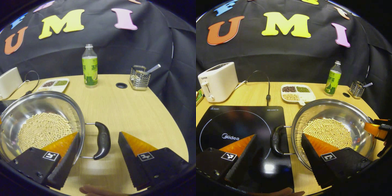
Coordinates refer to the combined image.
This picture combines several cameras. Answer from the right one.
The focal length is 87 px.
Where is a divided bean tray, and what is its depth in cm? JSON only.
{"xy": [297, 92], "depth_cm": 39.0}
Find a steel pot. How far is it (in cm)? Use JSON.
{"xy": [334, 110], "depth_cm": 25.6}
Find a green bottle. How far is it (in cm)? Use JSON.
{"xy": [333, 78], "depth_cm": 35.2}
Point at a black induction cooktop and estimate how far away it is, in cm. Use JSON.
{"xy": [237, 122], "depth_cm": 20.5}
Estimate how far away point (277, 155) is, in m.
0.141
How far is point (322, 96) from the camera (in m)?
0.406
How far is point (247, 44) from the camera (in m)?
0.439
